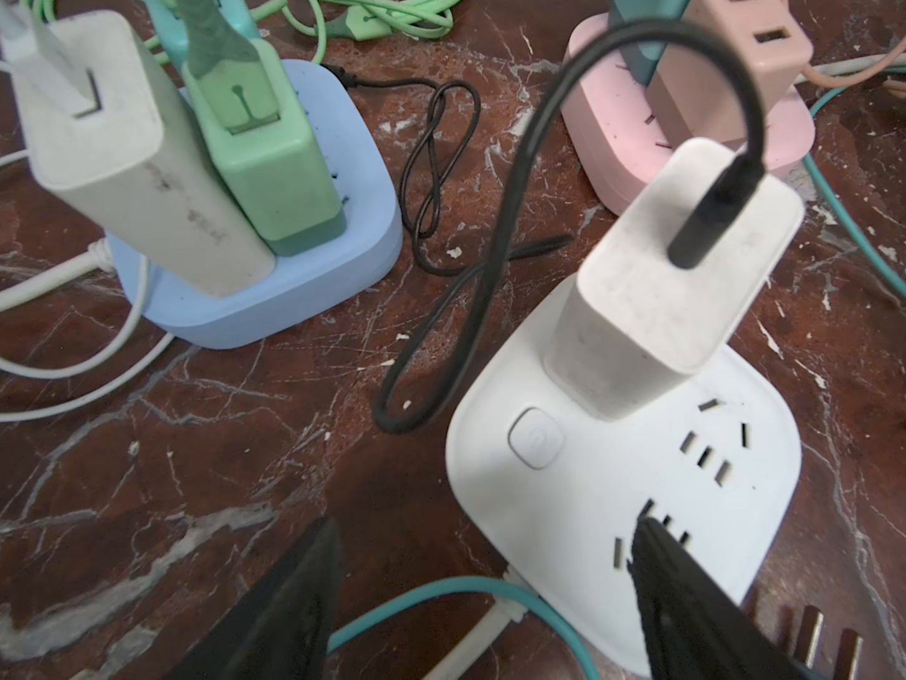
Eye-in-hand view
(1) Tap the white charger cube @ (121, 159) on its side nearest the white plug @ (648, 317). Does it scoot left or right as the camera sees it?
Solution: left
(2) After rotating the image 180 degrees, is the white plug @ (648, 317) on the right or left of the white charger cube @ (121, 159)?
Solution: left
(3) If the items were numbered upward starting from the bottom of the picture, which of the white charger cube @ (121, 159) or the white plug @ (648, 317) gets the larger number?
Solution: the white charger cube
